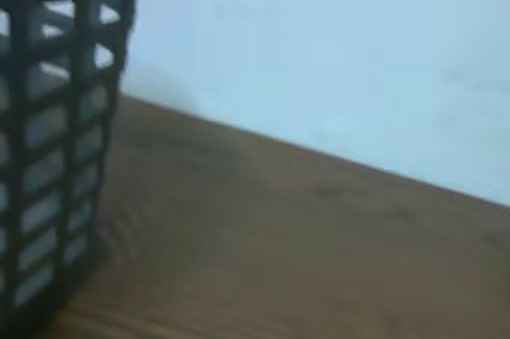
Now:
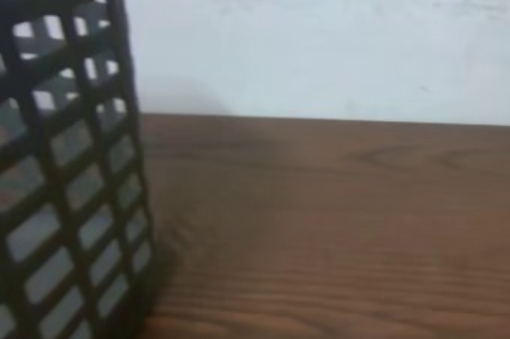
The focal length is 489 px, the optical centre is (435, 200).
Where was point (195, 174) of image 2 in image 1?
[145, 168]
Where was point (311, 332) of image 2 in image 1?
out of view
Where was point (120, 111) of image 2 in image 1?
[101, 104]
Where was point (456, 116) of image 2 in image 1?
[418, 172]
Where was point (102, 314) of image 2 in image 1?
[17, 302]
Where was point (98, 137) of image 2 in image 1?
[72, 124]
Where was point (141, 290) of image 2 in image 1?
[63, 282]
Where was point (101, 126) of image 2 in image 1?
[78, 115]
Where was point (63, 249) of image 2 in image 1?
[1, 230]
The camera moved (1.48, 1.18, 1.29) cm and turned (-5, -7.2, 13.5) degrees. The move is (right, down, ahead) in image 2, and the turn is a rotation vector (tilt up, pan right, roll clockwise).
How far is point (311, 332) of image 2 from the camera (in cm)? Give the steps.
Same point in image 1: out of view, so can't triangulate
Depth ≈ 31.5 cm
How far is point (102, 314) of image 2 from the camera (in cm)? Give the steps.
Same point in image 1: (17, 302)
Lens distortion: too large to triangulate
Depth ≈ 25.6 cm
